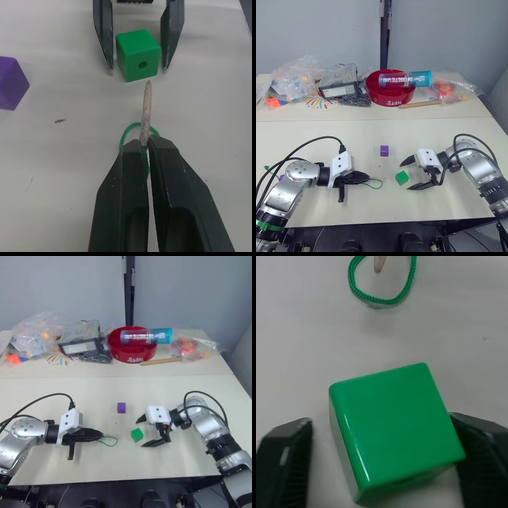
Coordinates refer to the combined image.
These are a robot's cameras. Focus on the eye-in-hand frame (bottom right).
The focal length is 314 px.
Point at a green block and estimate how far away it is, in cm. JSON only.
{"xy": [394, 426], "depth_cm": 8.1}
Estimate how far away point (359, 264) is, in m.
0.135
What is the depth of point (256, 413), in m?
0.106
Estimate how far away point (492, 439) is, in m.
0.078
